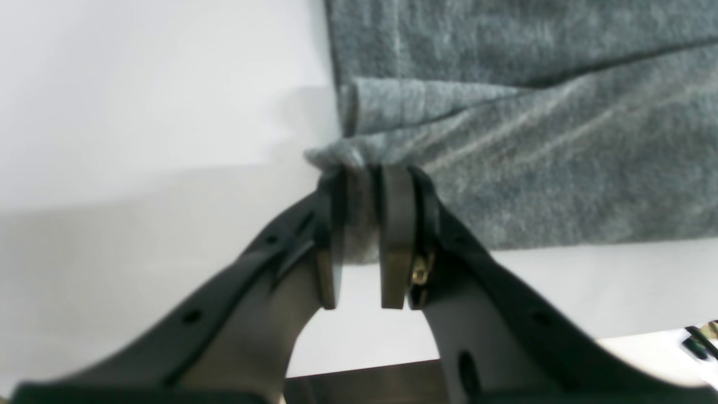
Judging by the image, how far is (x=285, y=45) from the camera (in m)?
0.11

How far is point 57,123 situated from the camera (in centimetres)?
13.3

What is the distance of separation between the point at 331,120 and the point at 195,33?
5.3 cm

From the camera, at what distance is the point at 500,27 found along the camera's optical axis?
0.351ft

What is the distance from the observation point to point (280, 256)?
0.08m

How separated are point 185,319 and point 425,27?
105 millimetres

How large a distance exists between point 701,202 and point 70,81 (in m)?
0.24

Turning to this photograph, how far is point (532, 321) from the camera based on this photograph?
0.06 meters

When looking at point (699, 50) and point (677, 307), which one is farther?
point (677, 307)

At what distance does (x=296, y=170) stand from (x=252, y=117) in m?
0.03

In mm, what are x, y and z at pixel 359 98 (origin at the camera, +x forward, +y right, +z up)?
(113, 0, 35)

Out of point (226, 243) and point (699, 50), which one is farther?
point (226, 243)

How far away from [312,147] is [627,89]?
11.1 cm

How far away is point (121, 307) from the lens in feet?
0.56

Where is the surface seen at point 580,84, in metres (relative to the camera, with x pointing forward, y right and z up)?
(0.110, 0.075, 0.040)

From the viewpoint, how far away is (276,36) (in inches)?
4.42

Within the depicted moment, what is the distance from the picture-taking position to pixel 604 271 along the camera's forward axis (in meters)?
0.14

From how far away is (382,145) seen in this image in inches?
4.38

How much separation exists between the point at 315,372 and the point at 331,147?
125mm

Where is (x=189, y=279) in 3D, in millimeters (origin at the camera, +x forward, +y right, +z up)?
(159, -80, -37)
